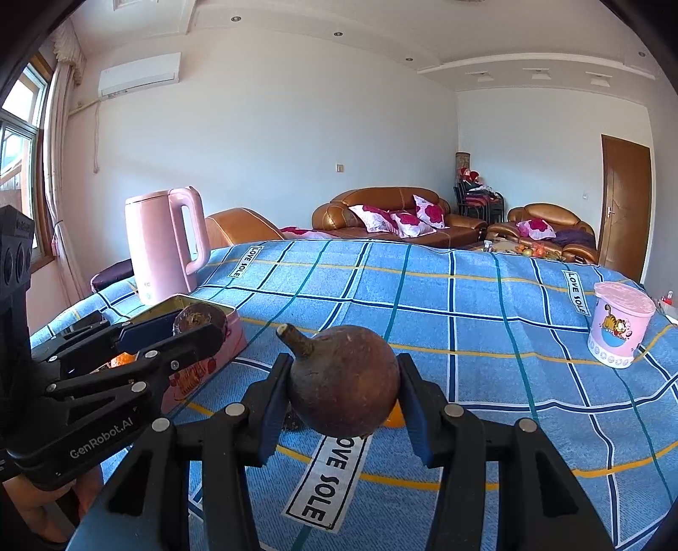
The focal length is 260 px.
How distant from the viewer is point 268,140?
2168 mm

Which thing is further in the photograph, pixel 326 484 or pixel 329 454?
pixel 329 454

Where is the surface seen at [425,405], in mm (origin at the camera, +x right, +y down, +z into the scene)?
(28, 38, 79)

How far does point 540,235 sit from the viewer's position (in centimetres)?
237.9

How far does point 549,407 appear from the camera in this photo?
159mm

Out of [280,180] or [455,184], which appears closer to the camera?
[280,180]

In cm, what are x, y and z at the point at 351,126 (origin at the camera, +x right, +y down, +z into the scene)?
(11.2, -193.8, 261.1)

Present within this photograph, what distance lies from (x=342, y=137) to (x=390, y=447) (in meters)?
3.06

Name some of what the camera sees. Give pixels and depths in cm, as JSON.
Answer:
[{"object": "stem", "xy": [299, 343], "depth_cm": 9.3}]

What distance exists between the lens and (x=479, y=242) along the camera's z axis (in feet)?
9.63

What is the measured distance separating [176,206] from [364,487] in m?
0.51

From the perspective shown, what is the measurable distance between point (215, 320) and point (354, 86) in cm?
339.7

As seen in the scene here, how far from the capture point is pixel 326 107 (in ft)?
7.73

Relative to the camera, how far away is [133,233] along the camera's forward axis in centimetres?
37.3

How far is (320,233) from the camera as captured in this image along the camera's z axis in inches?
65.14

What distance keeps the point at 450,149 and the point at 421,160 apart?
0.87 meters

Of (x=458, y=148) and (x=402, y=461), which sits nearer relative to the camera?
(x=402, y=461)

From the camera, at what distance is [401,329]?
0.31 metres
